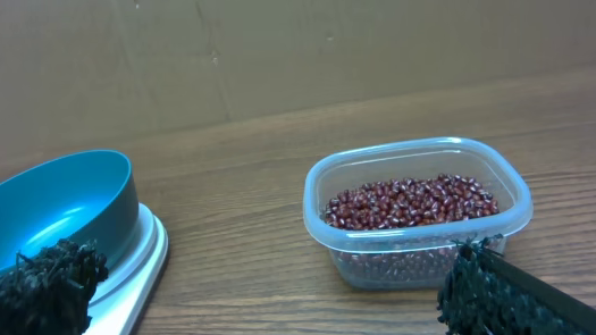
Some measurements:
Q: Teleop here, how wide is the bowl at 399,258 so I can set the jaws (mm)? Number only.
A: 150
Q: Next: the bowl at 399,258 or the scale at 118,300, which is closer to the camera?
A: bowl
